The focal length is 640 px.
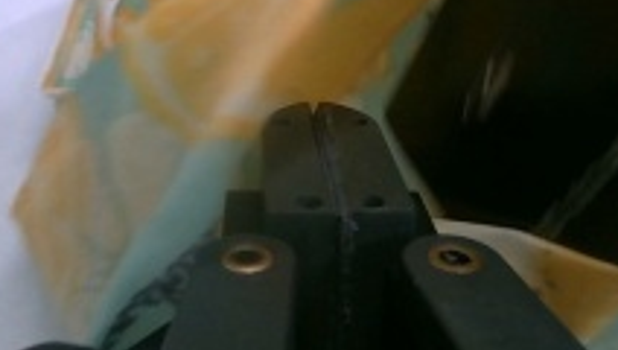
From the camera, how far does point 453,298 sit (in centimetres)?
6.7

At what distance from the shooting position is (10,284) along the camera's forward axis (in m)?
0.14

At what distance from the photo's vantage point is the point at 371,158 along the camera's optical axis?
9.0cm

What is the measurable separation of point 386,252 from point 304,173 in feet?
0.05

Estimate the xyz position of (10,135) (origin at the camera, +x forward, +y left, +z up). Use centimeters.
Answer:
(16.5, 8.1, 1.1)

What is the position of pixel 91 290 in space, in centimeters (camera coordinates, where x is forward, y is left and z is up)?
(10.7, 3.7, -2.0)

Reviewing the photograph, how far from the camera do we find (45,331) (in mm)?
139

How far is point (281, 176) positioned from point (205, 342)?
0.100 feet

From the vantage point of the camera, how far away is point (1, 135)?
0.16 metres

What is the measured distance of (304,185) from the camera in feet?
0.28

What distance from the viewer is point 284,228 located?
0.08m

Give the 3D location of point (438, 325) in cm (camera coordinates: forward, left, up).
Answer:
(6.5, -1.2, -1.4)

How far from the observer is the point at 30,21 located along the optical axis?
192 mm

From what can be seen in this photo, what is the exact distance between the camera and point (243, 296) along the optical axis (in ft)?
0.22
